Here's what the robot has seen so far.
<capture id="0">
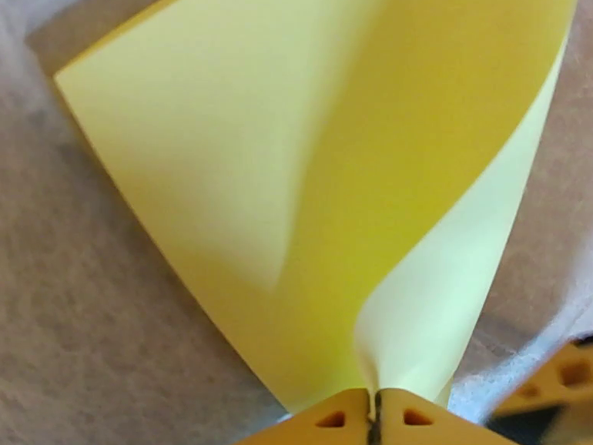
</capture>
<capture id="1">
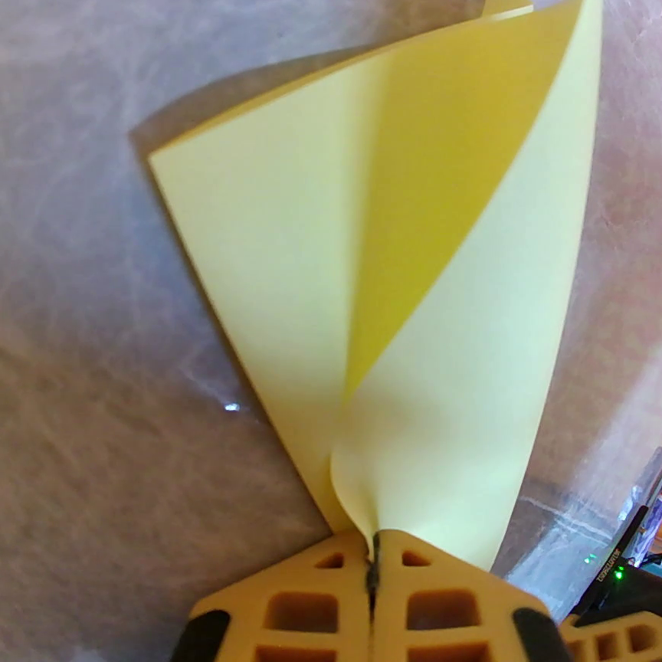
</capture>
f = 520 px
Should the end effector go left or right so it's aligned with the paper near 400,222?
The paper near 400,222? right.
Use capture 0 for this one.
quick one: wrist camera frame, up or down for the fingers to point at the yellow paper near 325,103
Camera frame says up.
